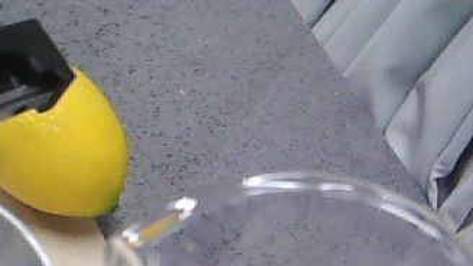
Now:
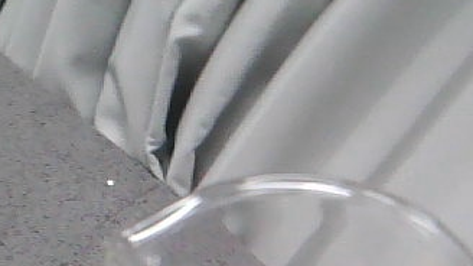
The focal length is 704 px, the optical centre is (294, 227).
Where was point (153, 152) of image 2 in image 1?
[436, 180]
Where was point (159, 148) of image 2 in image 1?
[442, 177]
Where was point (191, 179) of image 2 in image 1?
[464, 218]
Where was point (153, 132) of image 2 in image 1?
[444, 161]
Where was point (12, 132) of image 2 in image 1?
[317, 126]
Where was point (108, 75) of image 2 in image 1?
[414, 93]
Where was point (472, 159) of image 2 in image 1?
out of view
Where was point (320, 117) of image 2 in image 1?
out of view
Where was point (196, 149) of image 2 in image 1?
out of view
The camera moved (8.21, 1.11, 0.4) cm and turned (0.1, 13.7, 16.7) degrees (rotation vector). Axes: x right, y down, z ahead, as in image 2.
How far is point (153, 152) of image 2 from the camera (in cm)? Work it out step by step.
Same point in image 1: (436, 180)
Lens distortion: small
Corrected for the turn = (436, 180) rotated by (-0.1, -13.7, -16.7) degrees = (249, 168)
Disparity in x = 249 − 153 = 96 px
Pixels from centre = 249 − 294 = -45 px
Depth = (focal length × move right − pixels from centre × move ahead) ÷ disparity = (704 × 8.21 − (-45) × 0.4) ÷ 96 = (5779.84 − (-18)) ÷ 96 = 5797.84 ÷ 96 = 60.4 cm
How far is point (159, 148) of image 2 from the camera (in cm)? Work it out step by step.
Same point in image 1: (442, 177)
Lens distortion: small
Corrected for the turn = (442, 177) rotated by (-0.1, -13.7, -16.7) degrees = (254, 164)
Disparity in x = 254 − 159 = 95 px
Pixels from centre = 254 − 294 = -40 px
Depth = (focal length × move right − pixels from centre × move ahead) ÷ disparity = (704 × 8.21 − (-40) × 0.4) ÷ 95 = (5779.84 − (-16)) ÷ 95 = 5795.84 ÷ 95 = 61.0 cm
